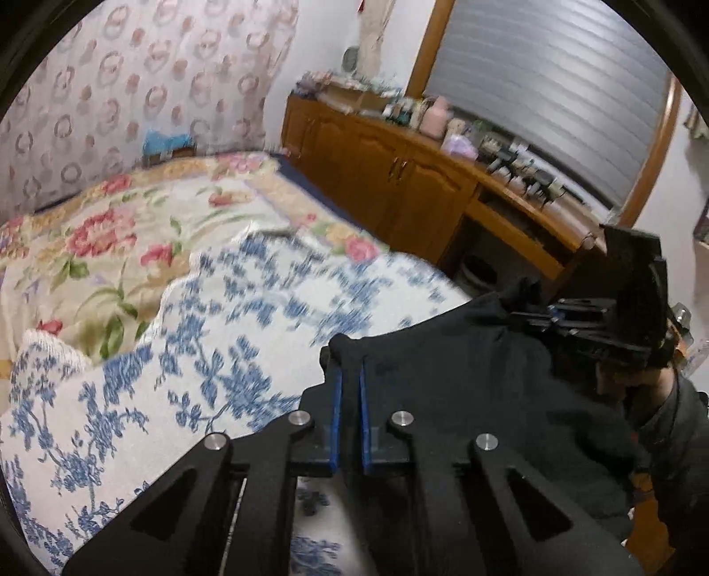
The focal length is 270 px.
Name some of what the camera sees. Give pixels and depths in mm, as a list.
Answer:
- black garment (465,399): 150 mm

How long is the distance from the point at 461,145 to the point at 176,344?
1314 mm

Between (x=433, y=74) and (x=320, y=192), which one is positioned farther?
(x=433, y=74)

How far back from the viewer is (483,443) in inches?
2.37

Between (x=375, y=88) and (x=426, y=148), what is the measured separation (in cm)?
54.6

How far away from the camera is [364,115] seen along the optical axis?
125.9 centimetres

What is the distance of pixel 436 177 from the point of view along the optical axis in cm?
107.3

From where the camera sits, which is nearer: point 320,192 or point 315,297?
point 315,297

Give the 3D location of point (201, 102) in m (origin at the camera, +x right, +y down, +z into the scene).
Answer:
(-0.939, -1.193, 1.181)

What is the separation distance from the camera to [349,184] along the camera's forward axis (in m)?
1.469

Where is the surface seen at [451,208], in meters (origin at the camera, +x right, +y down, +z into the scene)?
(0.425, -0.367, 1.074)

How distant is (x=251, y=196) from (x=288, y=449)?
0.917 metres

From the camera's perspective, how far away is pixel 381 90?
122.3cm

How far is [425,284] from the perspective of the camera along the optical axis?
267 mm

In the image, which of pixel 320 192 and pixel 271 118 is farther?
pixel 271 118

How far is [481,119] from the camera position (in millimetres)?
1184

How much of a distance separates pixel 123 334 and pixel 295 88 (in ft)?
6.277

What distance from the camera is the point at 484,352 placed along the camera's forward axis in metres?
0.180
